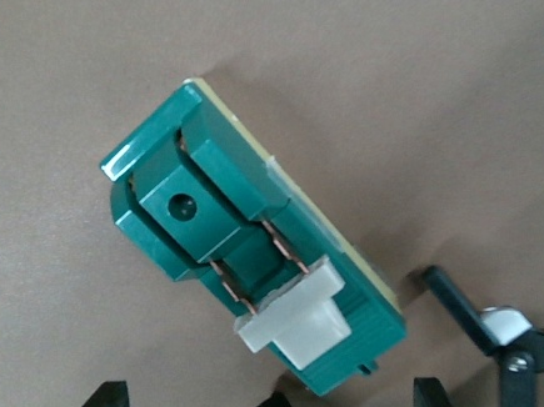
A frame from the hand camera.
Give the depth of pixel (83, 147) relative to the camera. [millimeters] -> approx. 192 mm
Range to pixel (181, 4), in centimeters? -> approx. 17.5 cm
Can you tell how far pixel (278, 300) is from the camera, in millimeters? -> approx. 159 mm
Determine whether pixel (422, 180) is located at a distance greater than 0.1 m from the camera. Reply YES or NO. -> YES
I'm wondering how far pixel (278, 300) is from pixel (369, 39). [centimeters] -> approx. 9.8 cm
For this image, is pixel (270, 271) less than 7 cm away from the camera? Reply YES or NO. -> NO
